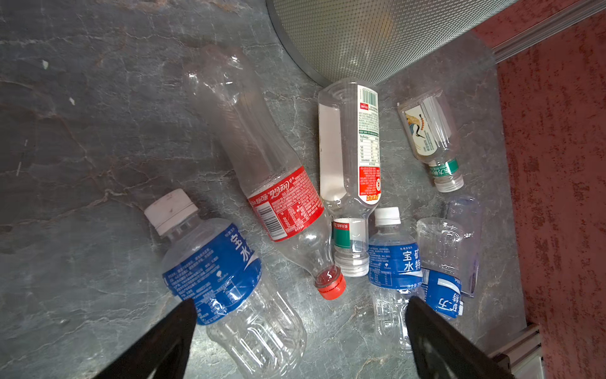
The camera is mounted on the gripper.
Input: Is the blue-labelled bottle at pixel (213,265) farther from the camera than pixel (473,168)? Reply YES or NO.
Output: NO
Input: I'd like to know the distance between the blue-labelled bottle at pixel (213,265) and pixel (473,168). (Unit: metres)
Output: About 0.576 metres apart.
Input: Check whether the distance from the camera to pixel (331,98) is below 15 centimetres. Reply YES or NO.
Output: NO
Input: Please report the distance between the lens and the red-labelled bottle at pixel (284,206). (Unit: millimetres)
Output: It's about 185 millimetres away.
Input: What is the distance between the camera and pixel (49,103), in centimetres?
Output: Roughly 16.3 centimetres from the viewpoint.
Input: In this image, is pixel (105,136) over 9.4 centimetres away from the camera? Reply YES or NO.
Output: YES
